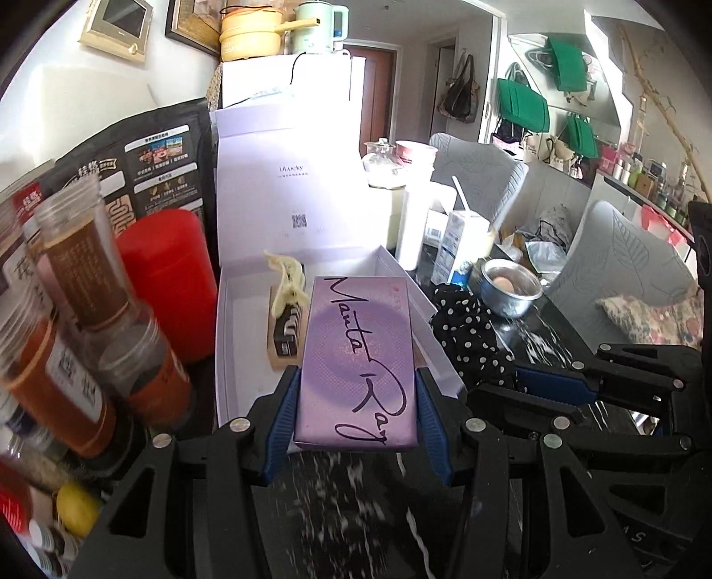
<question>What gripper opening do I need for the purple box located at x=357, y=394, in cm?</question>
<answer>roughly 5 cm</answer>
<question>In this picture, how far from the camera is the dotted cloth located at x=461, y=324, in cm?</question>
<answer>roughly 13 cm</answer>
